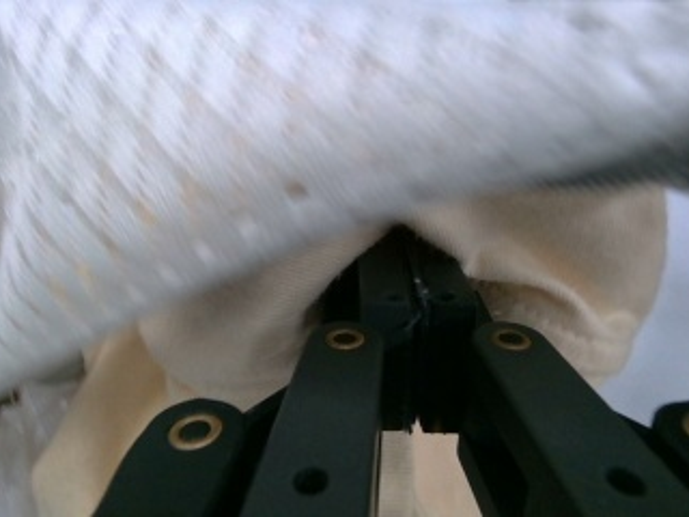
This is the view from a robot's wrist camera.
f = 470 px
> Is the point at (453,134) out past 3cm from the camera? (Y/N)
Y.
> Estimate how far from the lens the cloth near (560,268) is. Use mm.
I'd say 99mm.
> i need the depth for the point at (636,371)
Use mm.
The point at (636,371) sits about 212mm away.
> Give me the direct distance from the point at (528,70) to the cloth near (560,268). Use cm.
I get 5.1cm.
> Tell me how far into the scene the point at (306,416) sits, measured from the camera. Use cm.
I'd estimate 5.7cm.
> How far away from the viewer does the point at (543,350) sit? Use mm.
Its depth is about 70mm.
